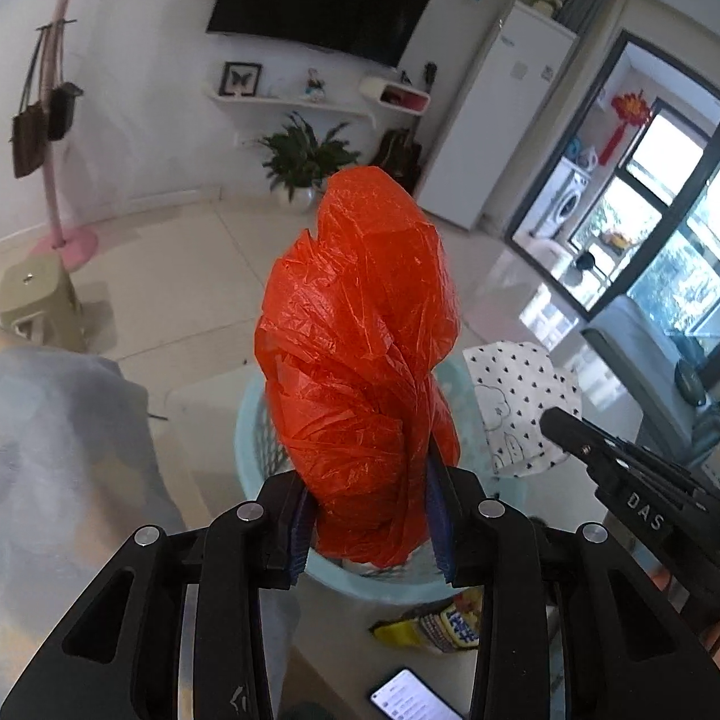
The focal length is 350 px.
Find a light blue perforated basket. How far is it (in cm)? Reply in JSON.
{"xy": [415, 583], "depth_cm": 19.5}
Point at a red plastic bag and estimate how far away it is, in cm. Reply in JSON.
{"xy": [358, 322], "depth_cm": 9.3}
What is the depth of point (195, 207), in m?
1.429
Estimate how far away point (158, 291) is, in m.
1.057
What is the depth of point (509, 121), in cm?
158.0
